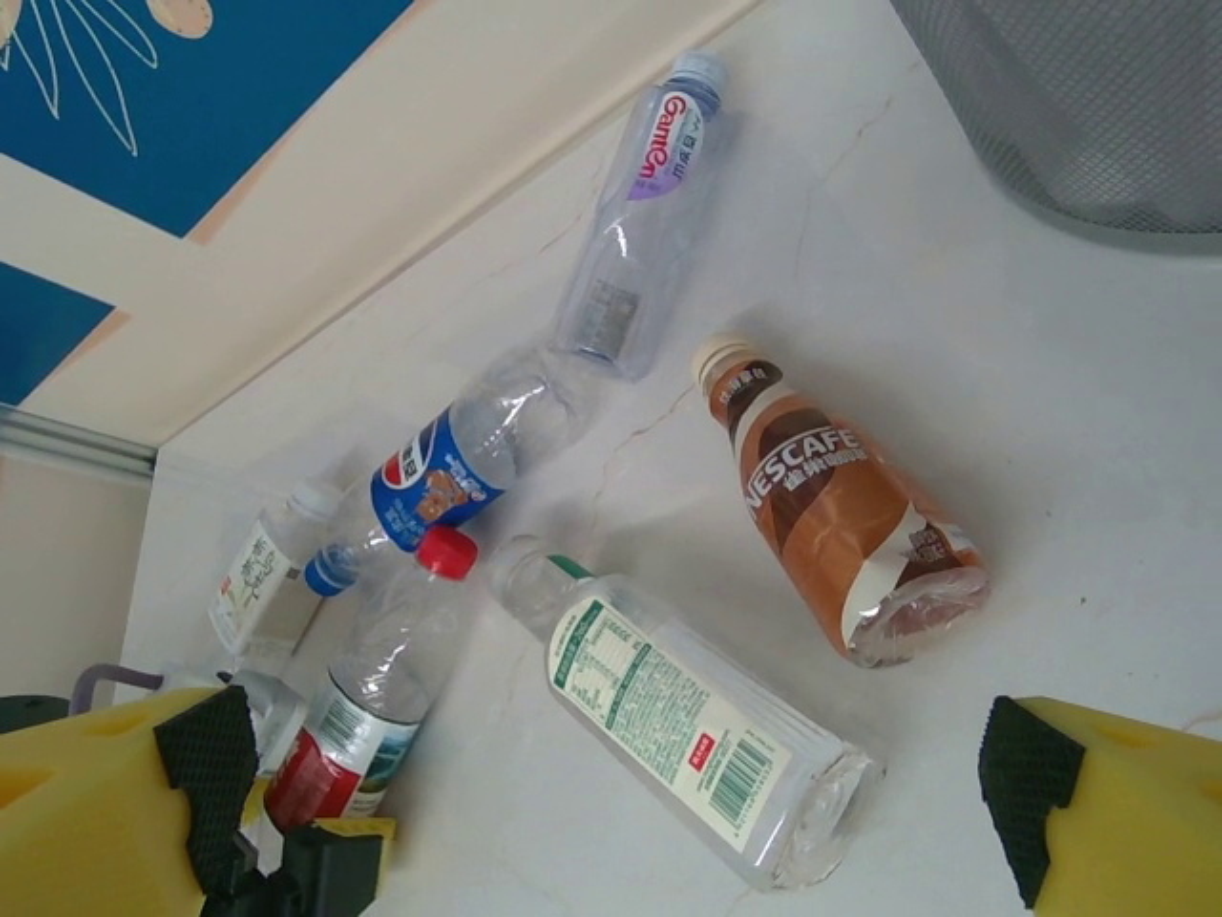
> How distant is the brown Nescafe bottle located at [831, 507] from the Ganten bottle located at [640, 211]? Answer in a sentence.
As the crow flies, the Ganten bottle located at [640, 211] to the brown Nescafe bottle located at [831, 507] is 20 centimetres.
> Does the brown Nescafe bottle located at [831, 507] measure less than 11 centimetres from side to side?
yep
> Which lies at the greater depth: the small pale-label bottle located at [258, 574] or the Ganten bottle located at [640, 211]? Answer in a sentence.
Out of the small pale-label bottle located at [258, 574] and the Ganten bottle located at [640, 211], the one further from the camera is the small pale-label bottle.
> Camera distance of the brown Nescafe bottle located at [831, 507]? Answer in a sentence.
By my estimate, the brown Nescafe bottle located at [831, 507] is 26 centimetres from the camera.
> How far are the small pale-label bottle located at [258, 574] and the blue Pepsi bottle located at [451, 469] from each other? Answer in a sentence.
As the crow flies, the small pale-label bottle located at [258, 574] to the blue Pepsi bottle located at [451, 469] is 20 centimetres.
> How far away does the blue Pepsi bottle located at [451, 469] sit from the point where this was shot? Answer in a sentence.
From the viewpoint of this photo, the blue Pepsi bottle located at [451, 469] is 42 centimetres away.
